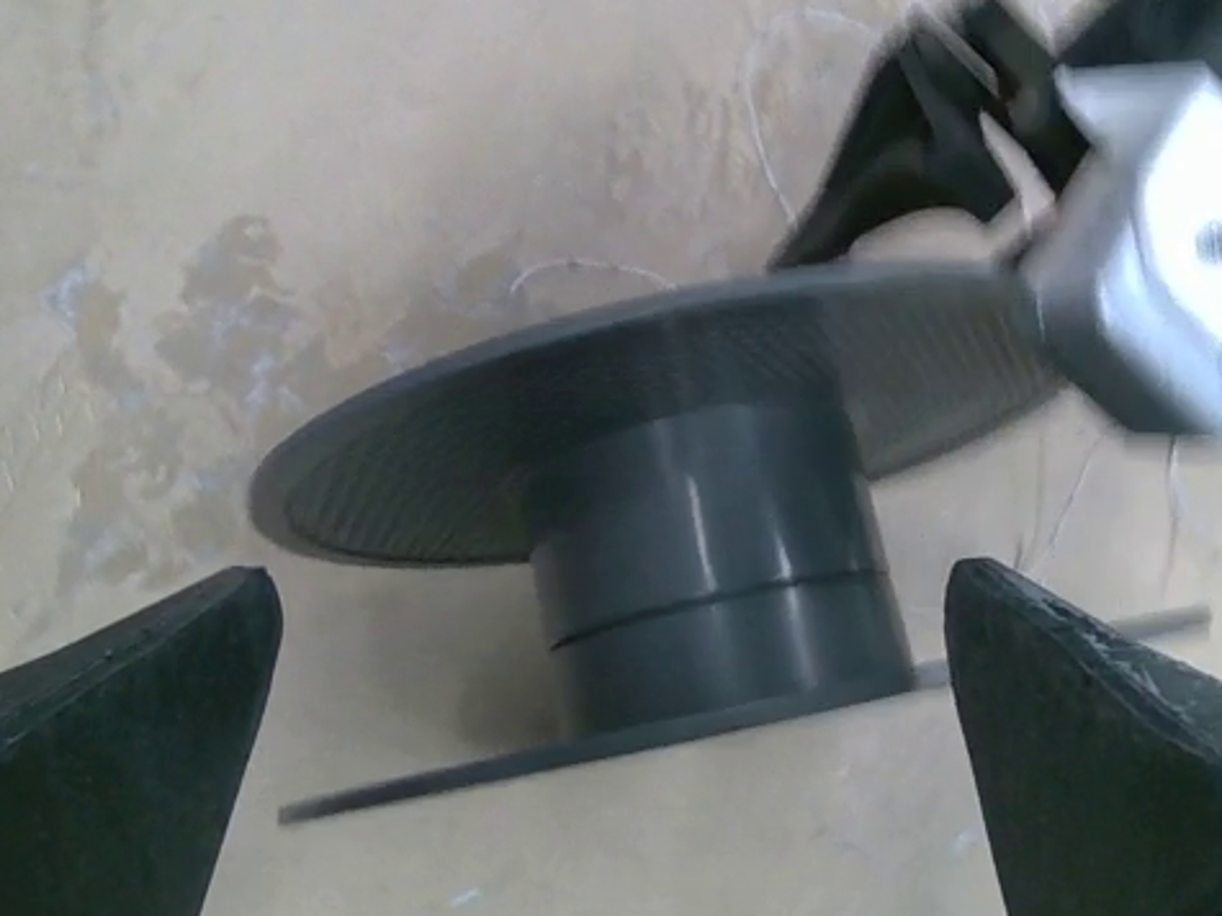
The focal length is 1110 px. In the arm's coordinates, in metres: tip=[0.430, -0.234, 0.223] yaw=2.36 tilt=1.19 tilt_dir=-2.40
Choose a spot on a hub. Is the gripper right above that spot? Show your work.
Hub: pixel (708, 536)
Going straight down, the gripper lands at: (588, 647)
Offset right in the picture ≈ 0.021 m
Offset up in the picture ≈ 0.018 m
Picture right, in the arm's axes = (cos(yaw), sin(yaw)) = (cos(2.36), sin(2.36)) = (-0.710, 0.704)
Picture up, in the arm's axes = (-sin(yaw), cos(yaw)) = (-0.704, -0.710)
Move = offset right * picture right + offset up * picture up = 0.021 * (-0.710, 0.704) + 0.018 * (-0.704, -0.710) = (-0.028, 0.002) m
Target = tip + move = (0.430, -0.234) + (-0.028, 0.002) = (0.402, -0.232) m
Distance to move = sqrt((-0.028)^2 + 0.002^2) = 0.028 m
Lined up (within 0.02 m)? 0.028 >= 0.02, so no
